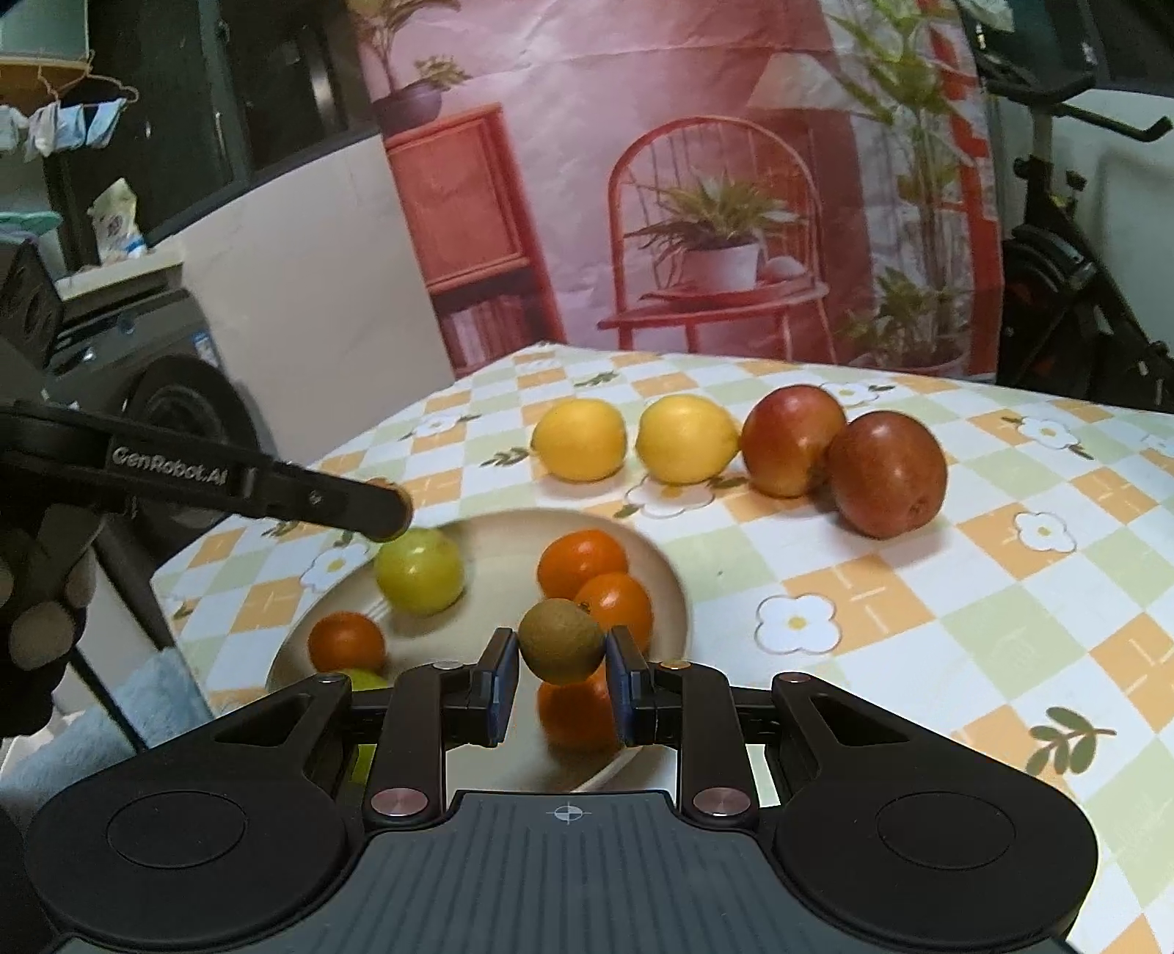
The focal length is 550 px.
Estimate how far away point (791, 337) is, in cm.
95.3
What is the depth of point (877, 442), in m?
0.230
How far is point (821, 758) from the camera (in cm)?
6.1
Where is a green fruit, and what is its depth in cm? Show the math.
Position in the image: (419, 572)
Opposite edges: (383, 595), (460, 551)
Apparent span = √((460 − 383)² + (595 − 551)²) = 89 px
True span ≈ 4.5 cm
Distance = focal length × true span / apparent span = 550 × 4.5 / 89 = 27.8 cm
